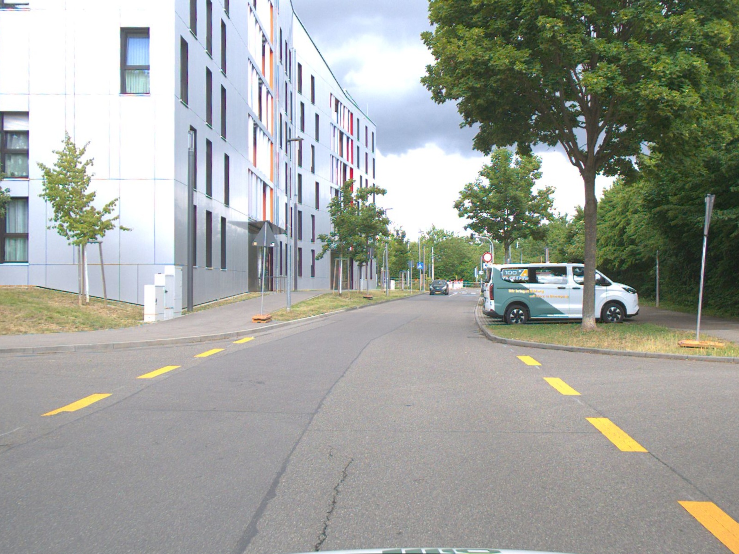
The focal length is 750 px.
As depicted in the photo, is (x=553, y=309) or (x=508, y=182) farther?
(x=508, y=182)

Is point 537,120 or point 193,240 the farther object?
point 193,240

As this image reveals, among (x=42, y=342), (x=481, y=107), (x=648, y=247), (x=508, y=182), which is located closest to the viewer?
(x=42, y=342)

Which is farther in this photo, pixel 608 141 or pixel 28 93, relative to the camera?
pixel 28 93

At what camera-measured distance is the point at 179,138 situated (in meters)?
26.6

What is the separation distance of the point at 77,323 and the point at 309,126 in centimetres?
4393

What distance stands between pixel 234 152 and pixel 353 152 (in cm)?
4217

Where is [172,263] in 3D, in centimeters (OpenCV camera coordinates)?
(-680, -43, 2616)

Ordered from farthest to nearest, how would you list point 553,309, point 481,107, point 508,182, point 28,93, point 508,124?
1. point 508,182
2. point 28,93
3. point 553,309
4. point 508,124
5. point 481,107

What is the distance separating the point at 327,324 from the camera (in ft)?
82.6

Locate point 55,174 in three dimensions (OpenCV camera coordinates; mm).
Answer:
(-9277, -2887, 22476)

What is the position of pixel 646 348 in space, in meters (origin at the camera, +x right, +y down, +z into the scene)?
(5.48, 1.36, 14.55)

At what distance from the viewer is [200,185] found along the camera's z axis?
96.2 ft

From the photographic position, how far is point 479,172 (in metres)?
44.7

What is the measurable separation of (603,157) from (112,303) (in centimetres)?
1687

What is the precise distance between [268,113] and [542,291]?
87.5 feet

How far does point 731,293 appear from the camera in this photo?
1046 inches

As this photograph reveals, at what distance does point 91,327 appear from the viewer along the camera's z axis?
1982 cm

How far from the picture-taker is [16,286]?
26.2 m

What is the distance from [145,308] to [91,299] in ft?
9.51

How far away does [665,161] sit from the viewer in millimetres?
17722

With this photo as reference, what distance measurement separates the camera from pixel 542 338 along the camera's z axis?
17.7 meters

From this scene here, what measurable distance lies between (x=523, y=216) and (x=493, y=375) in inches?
1292
